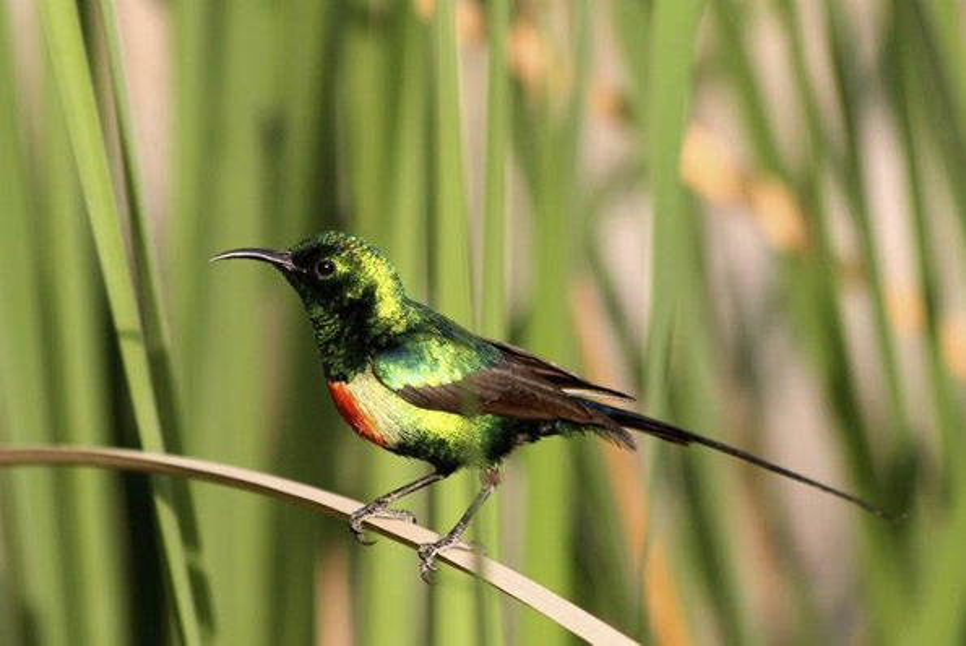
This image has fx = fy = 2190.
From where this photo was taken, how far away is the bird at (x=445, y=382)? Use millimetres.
Approx. 432 millimetres.
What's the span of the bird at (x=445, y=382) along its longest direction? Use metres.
Approx. 0.143 metres.
